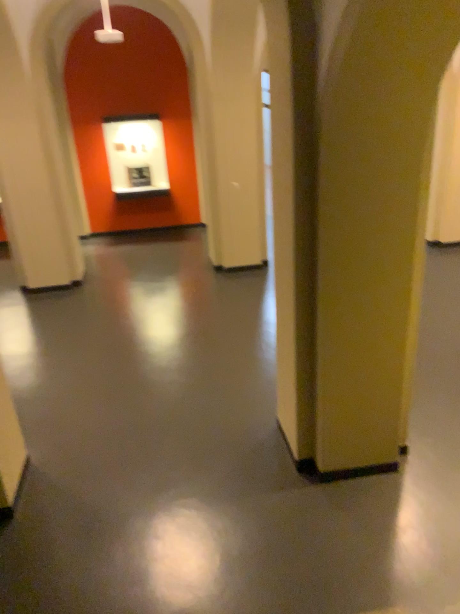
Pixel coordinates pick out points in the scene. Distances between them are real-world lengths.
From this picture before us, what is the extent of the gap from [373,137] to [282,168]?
519 millimetres

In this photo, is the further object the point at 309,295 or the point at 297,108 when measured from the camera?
the point at 309,295

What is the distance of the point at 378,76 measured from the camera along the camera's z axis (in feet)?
7.95

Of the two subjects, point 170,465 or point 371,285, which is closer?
point 371,285

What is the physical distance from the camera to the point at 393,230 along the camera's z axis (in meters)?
2.96

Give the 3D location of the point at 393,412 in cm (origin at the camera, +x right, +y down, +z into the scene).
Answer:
(109, 74, 339)

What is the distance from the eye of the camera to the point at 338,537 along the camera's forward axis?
3006 millimetres

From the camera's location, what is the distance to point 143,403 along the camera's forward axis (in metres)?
4.38

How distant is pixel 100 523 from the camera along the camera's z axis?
3.21 meters

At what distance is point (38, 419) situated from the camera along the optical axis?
425 cm

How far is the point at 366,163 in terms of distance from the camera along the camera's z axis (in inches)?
106

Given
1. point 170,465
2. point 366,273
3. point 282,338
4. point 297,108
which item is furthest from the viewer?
point 170,465

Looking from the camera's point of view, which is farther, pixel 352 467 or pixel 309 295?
pixel 352 467

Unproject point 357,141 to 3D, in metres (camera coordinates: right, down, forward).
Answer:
(0.66, -0.82, 2.63)

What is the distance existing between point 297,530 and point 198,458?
3.02 feet

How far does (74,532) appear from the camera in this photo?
10.3 feet

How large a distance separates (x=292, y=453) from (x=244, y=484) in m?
0.41

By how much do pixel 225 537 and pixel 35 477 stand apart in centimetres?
146

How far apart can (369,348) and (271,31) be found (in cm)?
189

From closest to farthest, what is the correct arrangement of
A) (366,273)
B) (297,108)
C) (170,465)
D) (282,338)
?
(297,108)
(366,273)
(282,338)
(170,465)

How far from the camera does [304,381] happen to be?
335 cm

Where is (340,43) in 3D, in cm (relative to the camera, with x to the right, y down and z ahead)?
(48, -111, 222)

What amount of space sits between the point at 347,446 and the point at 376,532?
0.59m
